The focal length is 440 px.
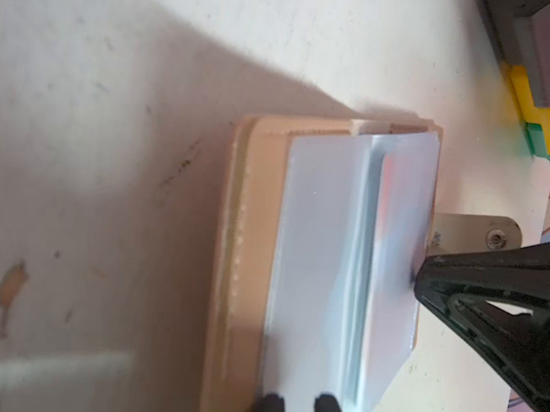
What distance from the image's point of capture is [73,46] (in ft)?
0.21

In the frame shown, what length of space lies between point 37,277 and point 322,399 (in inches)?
2.30

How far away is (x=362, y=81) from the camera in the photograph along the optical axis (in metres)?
0.13

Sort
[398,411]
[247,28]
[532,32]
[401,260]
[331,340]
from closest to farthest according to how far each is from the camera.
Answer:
1. [247,28]
2. [331,340]
3. [401,260]
4. [532,32]
5. [398,411]

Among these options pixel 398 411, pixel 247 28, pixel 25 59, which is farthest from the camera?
pixel 398 411

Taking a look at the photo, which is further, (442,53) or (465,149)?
(465,149)

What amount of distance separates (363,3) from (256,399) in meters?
0.10

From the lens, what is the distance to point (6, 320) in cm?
6.8

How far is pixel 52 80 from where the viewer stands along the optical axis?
0.06m

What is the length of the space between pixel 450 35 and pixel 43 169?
0.19 meters

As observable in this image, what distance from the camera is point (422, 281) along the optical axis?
19.0 centimetres

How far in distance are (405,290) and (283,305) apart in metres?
0.10

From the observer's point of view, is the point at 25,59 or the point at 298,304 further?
the point at 298,304

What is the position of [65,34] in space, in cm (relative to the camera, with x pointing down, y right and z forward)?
(-2.3, -3.0, 6.3)

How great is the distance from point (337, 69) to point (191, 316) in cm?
7.1

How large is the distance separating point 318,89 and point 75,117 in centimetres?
6.4

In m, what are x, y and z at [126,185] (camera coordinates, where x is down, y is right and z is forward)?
(-0.004, -0.025, 0.078)

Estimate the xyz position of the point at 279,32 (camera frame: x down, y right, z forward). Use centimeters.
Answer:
(-3.7, 0.1, 9.7)

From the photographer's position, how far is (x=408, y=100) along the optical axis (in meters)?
0.17

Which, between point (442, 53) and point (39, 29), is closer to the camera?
point (39, 29)

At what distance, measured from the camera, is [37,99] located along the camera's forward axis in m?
0.06

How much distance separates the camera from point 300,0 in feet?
0.33

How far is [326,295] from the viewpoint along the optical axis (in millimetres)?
123
